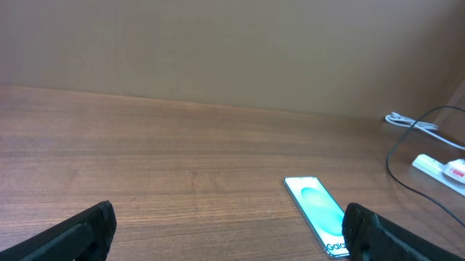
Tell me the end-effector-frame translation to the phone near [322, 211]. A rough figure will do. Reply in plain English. Measured from the fingertips in the gripper frame, the phone near [322, 211] lies 0.14 metres right, 0.19 metres down and 0.19 metres forward.
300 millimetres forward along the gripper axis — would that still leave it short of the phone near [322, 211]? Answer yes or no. no
